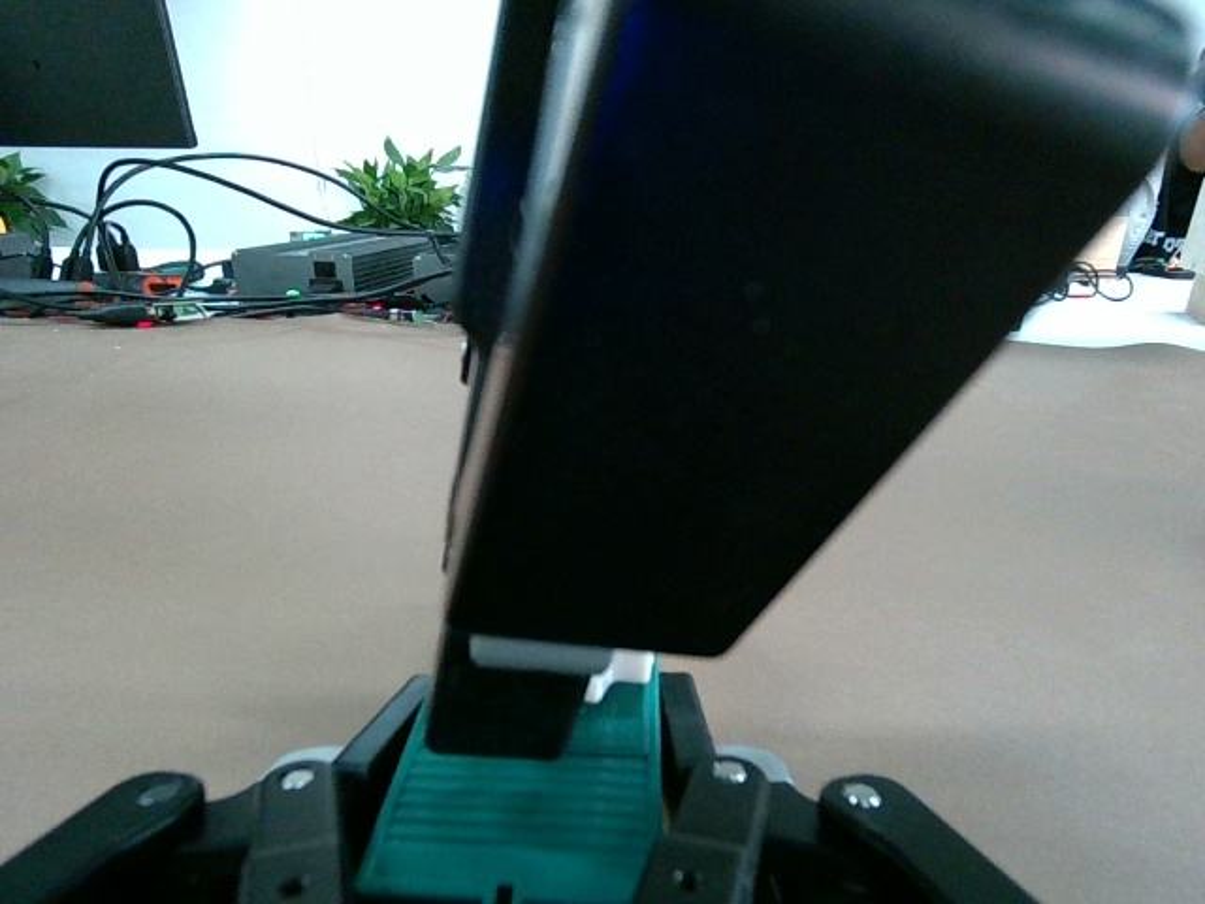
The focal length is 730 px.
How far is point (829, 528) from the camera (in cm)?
7.9
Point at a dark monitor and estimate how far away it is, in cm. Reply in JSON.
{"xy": [89, 70], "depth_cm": 70.6}
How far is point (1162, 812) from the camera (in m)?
0.152
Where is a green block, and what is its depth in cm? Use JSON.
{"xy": [486, 829], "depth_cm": 10.9}
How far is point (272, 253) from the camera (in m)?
0.691
